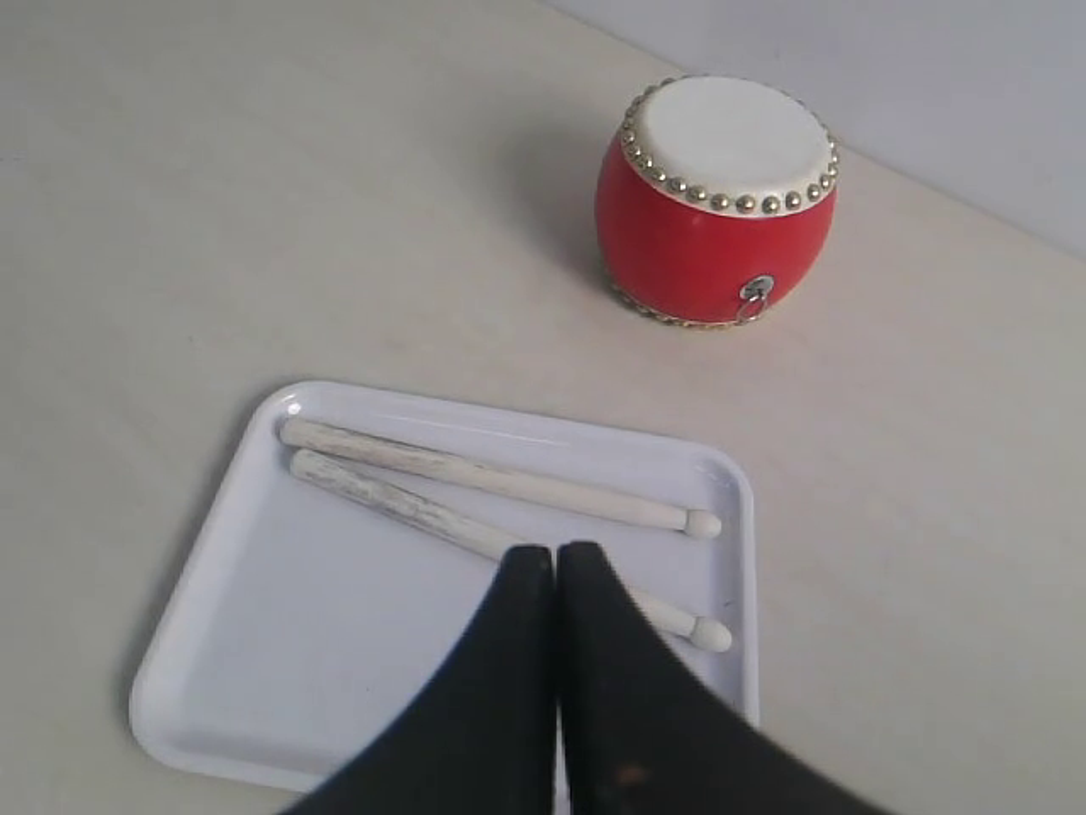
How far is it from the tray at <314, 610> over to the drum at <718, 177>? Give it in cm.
About 29.3cm apart.
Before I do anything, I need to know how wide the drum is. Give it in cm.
Maybe 12.9cm.
